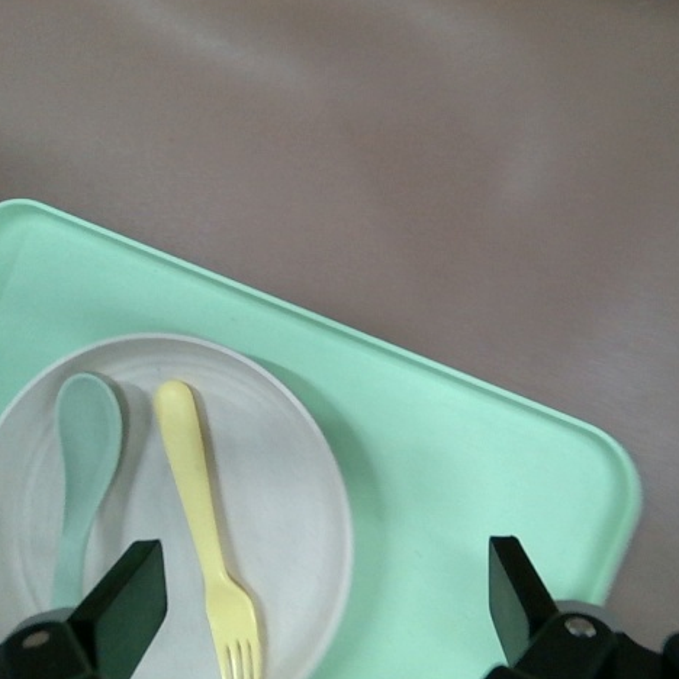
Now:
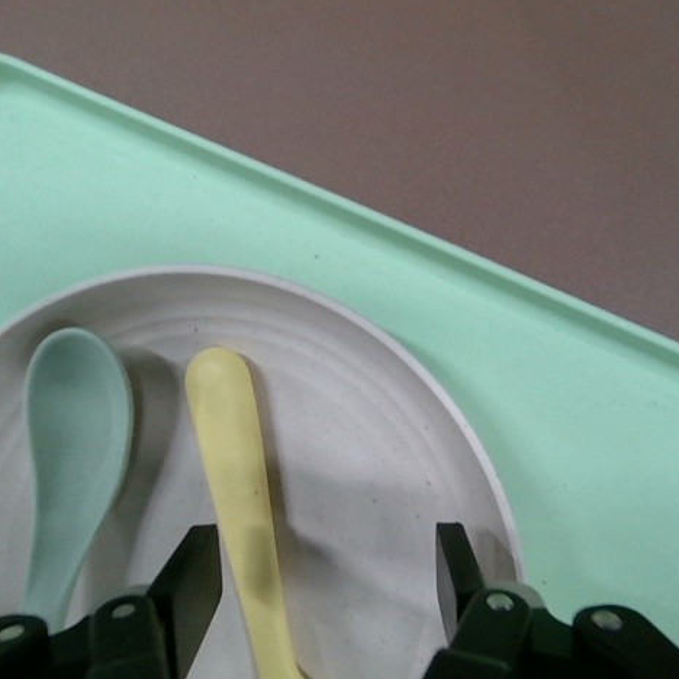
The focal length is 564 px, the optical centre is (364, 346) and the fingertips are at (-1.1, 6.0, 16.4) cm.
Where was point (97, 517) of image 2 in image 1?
[102, 488]
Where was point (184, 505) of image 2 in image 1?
[156, 479]
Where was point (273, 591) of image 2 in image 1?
[210, 529]
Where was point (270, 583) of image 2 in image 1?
[208, 525]
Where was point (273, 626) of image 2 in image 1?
[211, 551]
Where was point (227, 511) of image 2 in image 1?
[181, 481]
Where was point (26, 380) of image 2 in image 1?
[56, 407]
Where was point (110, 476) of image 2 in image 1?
[110, 464]
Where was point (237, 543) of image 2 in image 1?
[188, 499]
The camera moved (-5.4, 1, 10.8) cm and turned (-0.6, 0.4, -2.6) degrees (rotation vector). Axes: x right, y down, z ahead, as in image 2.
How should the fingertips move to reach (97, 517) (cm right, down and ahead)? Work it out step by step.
In image 1: (102, 488)
Lens distortion: small
Corrected for the turn = (102, 488) rotated by (0.6, -0.4, 2.6) degrees = (92, 470)
Shift in y = 470 - 517 = -47 px
Pixels from centre = 470 - 346 = 124 px
Depth = (focal length * move down - pixels from centre * move ahead) / shift = (564 * 1 - 124 * 10.8) / (-47) = (564 - 1339.2) / (-47) = -775.2 / (-47) = 16.5 cm
Right of the camera = (x - centre x) * depth / focal length = (97 - 364) * 16.5 / 564 = -7.8 cm
Down from the camera = (y - centre y) * depth / focal length = (517 - 346) * 16.5 / 564 = 5.0 cm
Offset = (right, down, depth) - fingertips = (-7.8, 5.0, 16.5) - (-1.1, 6.0, 16.4) = (-6.7, -1.0, 0.1) cm
Between the fingers? no
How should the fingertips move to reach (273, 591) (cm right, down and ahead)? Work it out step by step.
In image 1: (210, 529)
Lens distortion: small
Corrected for the turn = (210, 529) rotated by (0.6, -0.4, 2.6) degrees = (198, 516)
Shift in x = 198 - 273 = -75 px
Pixels from centre = 198 - 364 = -166 px
Depth = (focal length * move right - pixels from centre * move ahead) / shift = (564 * (-5.4) - (-166) * 10.8) / (-75) = (-3045.6 - (-1792.8)) / (-75) = -1252.8 / (-75) = 16.7 cm
Right of the camera = (x - centre x) * depth / focal length = (273 - 364) * 16.7 / 564 = -2.7 cm
Down from the camera = (y - centre y) * depth / focal length = (591 - 346) * 16.7 / 564 = 7.3 cm
Offset = (right, down, depth) - fingertips = (-2.7, 7.3, 16.7) - (-1.1, 6.0, 16.4) = (-1.6, 1.3, 0.3) cm
Between the fingers? maybe
